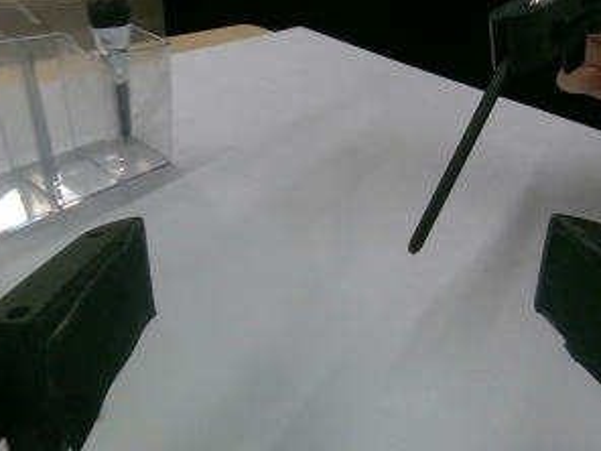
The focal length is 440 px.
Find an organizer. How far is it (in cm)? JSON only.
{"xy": [1, 78], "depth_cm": 19.8}
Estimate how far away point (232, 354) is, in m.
0.198
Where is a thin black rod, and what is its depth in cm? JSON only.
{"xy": [492, 90], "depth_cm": 18.7}
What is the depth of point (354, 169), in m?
0.345
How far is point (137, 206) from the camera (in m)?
0.271
